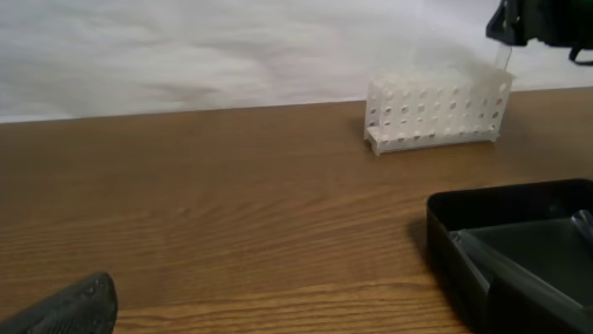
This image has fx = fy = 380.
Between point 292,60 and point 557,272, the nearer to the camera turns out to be point 557,272.
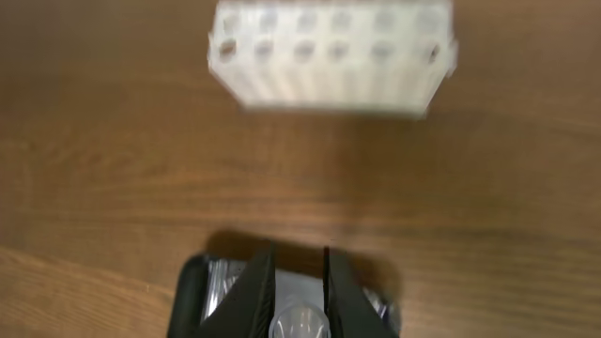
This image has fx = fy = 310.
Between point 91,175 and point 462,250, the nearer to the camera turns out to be point 462,250.
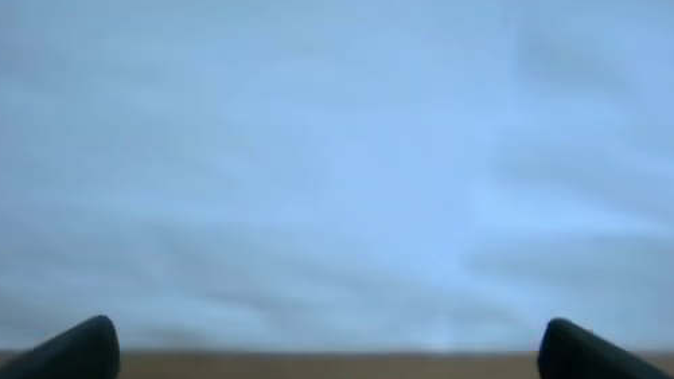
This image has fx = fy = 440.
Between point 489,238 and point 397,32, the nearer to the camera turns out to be point 397,32.
